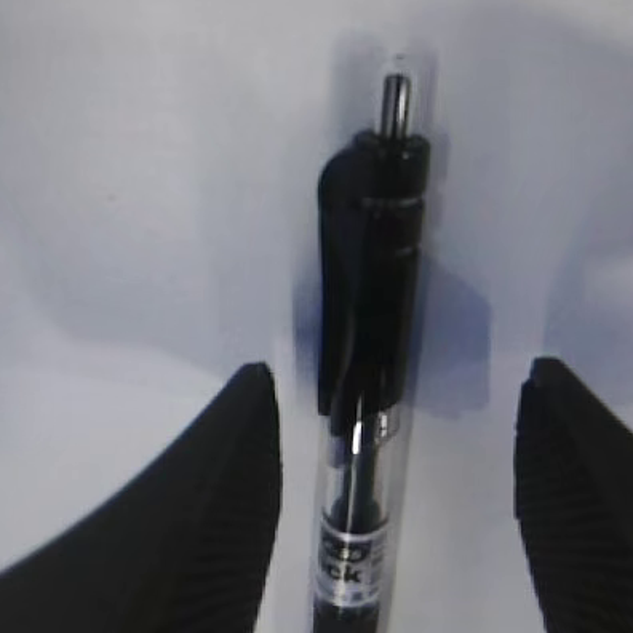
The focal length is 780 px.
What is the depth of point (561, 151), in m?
0.114
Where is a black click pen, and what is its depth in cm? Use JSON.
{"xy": [373, 184], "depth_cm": 11.0}
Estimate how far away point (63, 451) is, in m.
0.144
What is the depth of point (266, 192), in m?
0.122
